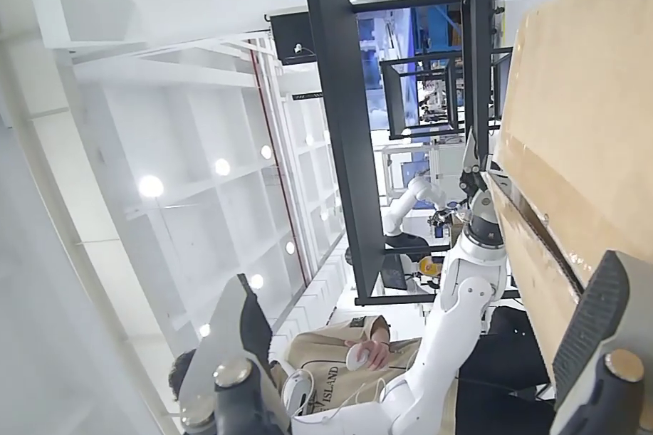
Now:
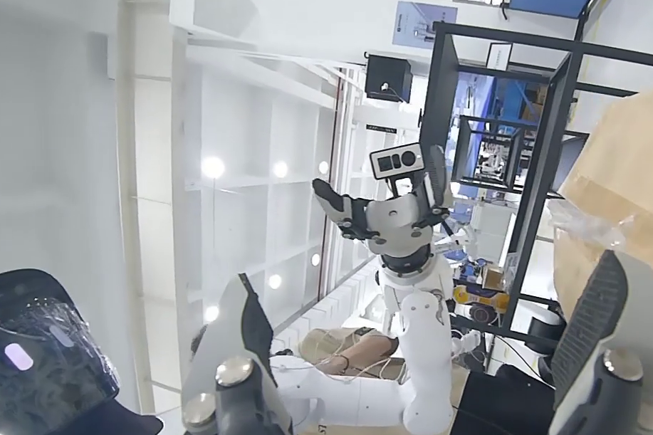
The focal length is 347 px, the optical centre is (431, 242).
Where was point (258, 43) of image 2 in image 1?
[149, 39]
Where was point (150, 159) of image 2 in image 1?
[79, 200]
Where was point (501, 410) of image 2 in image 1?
[500, 369]
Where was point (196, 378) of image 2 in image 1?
on the gripper
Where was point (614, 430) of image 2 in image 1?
on the gripper
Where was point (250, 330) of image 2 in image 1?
on the gripper
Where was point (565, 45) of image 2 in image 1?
out of view
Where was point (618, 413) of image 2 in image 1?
on the gripper
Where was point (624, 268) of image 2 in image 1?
on the gripper
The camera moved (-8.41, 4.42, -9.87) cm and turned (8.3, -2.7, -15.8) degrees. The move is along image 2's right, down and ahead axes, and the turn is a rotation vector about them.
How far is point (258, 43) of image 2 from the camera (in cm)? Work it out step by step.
In image 1: (149, 39)
Lens distortion: too large to triangulate
Estimated depth ≈ 362.9 cm
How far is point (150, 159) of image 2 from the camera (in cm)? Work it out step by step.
In image 1: (79, 200)
Lens distortion: too large to triangulate
Estimated depth ≈ 306.3 cm
